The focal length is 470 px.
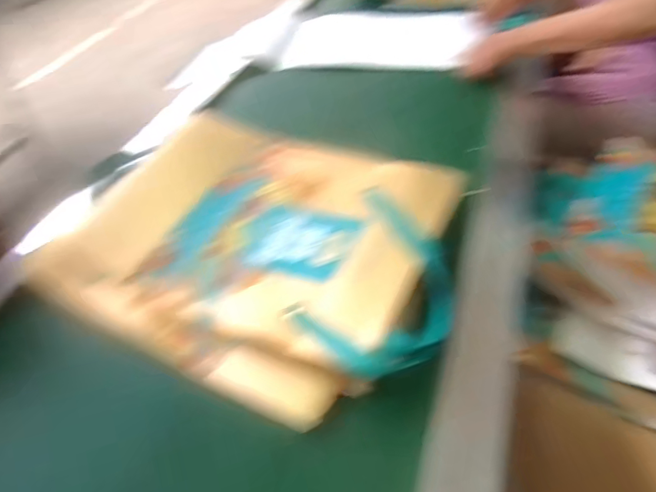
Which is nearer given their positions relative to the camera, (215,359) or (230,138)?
(215,359)

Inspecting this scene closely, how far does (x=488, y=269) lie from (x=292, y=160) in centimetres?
32.6

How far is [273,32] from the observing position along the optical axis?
1.209 meters

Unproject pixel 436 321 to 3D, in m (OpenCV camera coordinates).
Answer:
(0.112, 0.078, 0.495)

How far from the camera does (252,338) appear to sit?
0.518 metres

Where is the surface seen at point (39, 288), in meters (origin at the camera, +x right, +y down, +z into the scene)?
(-0.365, 0.054, 0.585)

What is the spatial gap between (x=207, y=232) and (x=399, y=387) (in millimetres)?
328

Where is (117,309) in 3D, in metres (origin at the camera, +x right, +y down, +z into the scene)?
(-0.261, 0.079, 0.576)

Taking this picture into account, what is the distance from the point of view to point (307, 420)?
17.63 inches

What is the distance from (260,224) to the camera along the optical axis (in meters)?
0.626

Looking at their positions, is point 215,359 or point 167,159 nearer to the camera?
point 215,359

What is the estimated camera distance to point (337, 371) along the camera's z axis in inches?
18.84

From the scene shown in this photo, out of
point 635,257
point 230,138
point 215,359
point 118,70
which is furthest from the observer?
point 118,70

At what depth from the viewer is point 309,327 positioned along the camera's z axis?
509 mm

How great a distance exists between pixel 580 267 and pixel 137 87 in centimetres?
238.4

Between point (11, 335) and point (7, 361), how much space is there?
0.033m

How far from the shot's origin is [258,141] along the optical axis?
2.490ft

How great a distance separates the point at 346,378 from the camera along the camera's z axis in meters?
0.478

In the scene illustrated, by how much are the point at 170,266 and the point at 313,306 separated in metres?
0.216

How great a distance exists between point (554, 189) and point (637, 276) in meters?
0.208

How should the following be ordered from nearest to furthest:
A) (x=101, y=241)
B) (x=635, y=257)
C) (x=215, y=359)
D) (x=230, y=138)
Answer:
(x=215, y=359), (x=635, y=257), (x=101, y=241), (x=230, y=138)

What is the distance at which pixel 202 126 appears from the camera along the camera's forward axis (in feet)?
2.309

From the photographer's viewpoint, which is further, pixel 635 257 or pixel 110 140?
pixel 110 140
